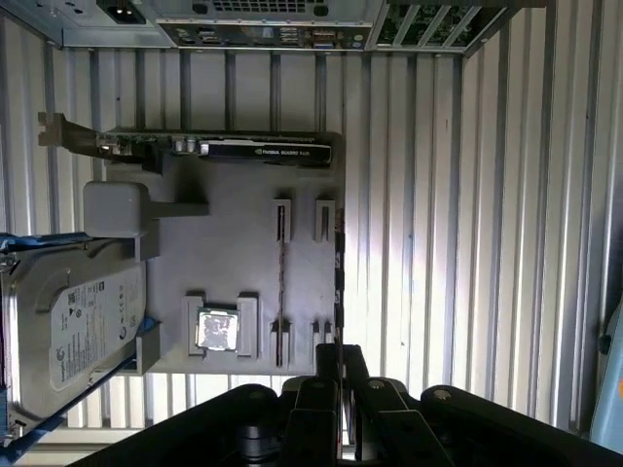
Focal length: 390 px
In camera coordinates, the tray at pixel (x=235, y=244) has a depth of 34 cm.
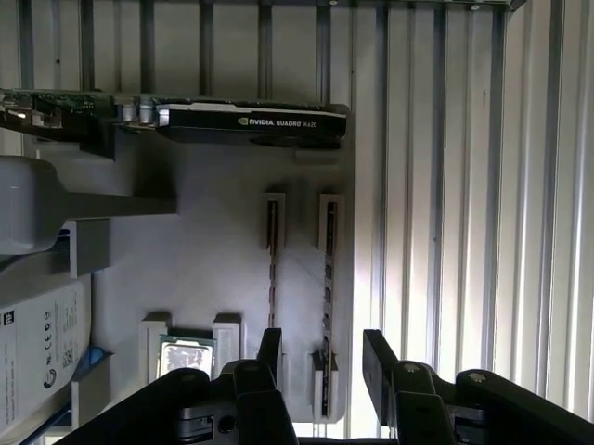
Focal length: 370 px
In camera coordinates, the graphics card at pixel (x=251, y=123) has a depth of 17 cm.
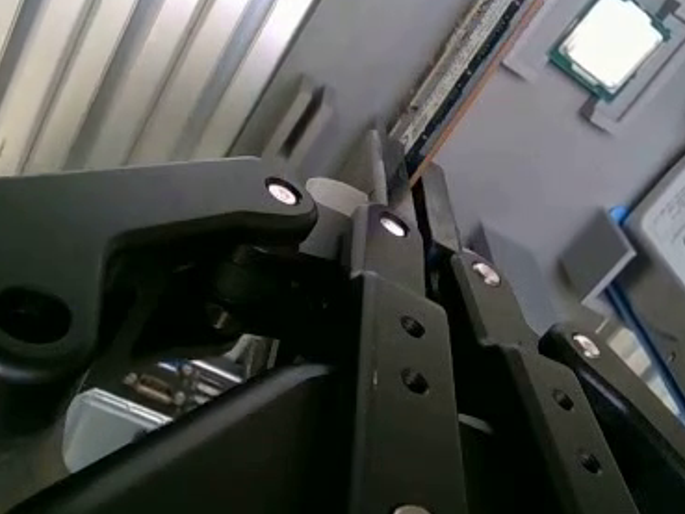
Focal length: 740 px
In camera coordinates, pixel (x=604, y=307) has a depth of 33 cm.
